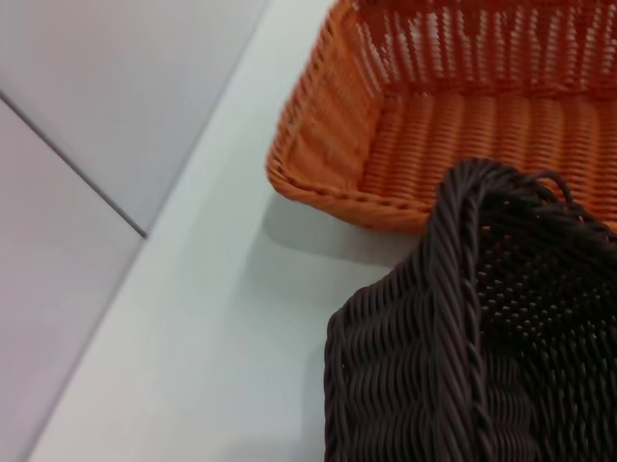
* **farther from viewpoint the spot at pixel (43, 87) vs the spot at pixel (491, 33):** The spot at pixel (491, 33)
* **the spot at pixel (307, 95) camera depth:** 44 centimeters
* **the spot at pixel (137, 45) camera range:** 47 centimeters
